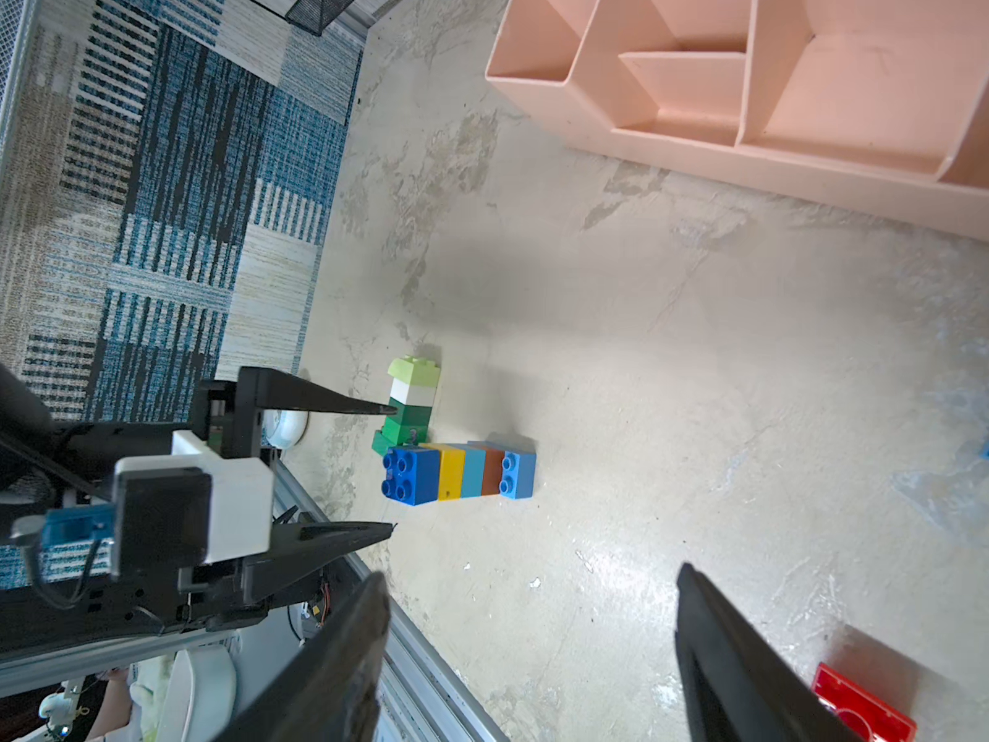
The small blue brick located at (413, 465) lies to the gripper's left.
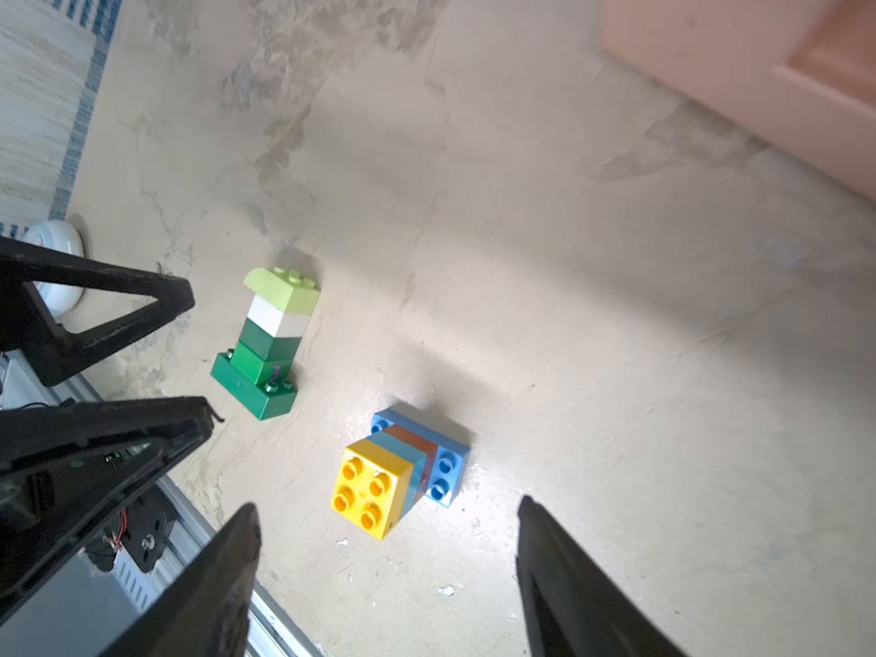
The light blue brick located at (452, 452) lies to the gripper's right.
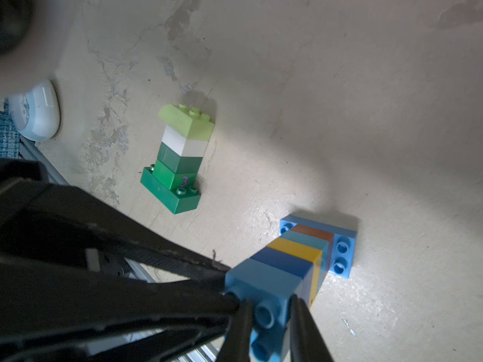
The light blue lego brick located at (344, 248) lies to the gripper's right.
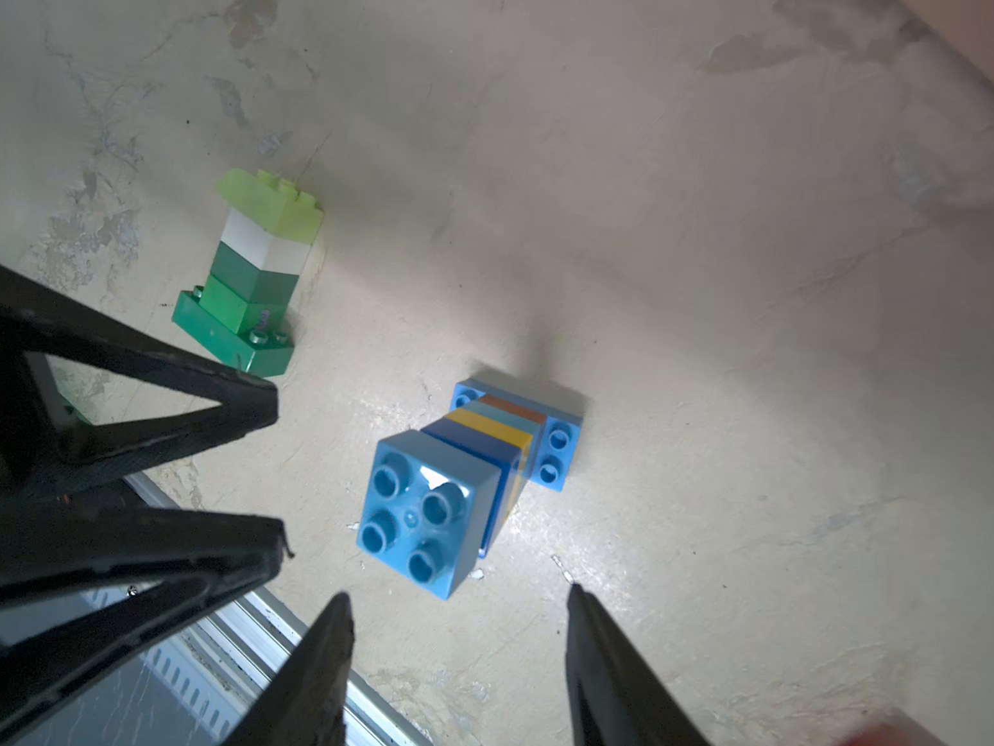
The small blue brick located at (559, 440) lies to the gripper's right.
